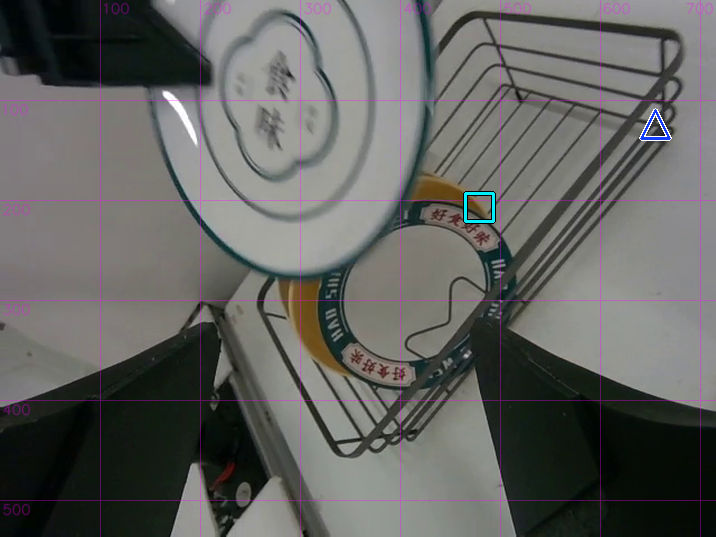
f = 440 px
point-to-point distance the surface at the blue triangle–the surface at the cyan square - 17.6 centimetres
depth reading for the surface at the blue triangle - 38.1 centimetres
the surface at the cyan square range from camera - 36.6 centimetres
